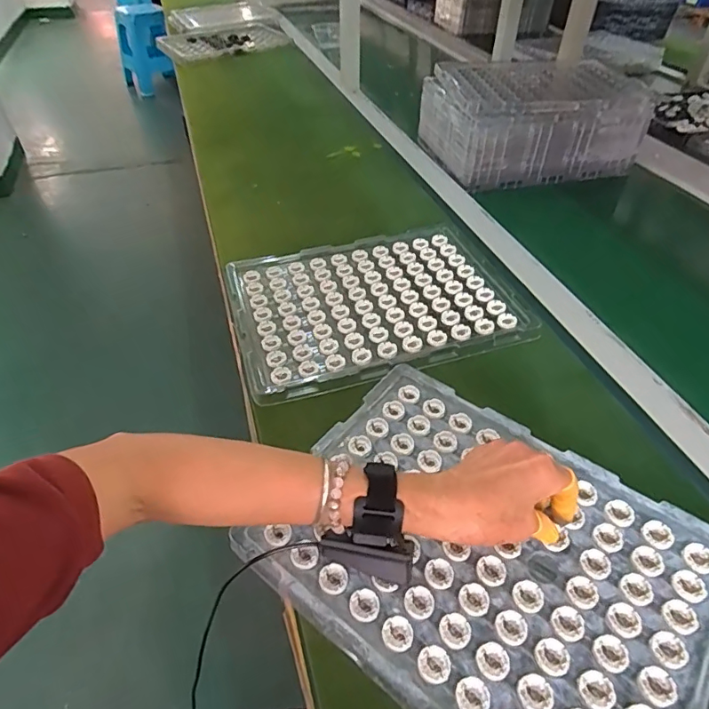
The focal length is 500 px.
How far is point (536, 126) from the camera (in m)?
0.897
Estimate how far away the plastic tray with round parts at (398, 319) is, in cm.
64.6
